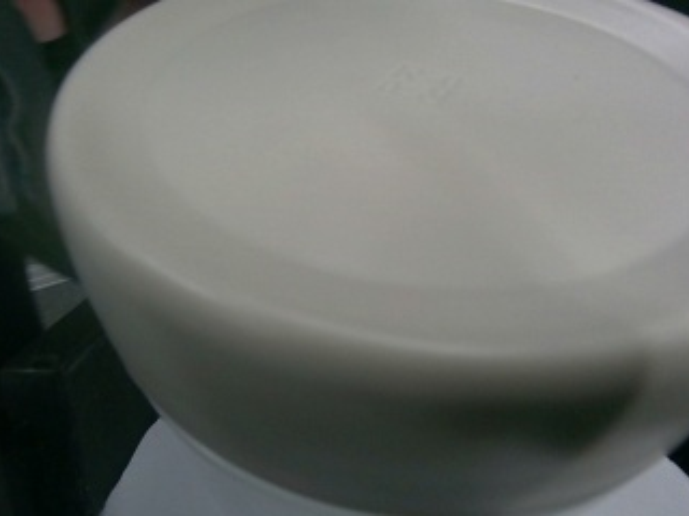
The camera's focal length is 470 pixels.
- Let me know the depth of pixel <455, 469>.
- 6.3 cm
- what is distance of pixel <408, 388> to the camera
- 5.6 cm
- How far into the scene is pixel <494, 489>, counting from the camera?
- 6.6 cm
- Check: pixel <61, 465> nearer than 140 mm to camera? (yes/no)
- Yes
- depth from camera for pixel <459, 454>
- 6.1 cm
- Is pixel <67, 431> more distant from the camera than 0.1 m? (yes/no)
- No
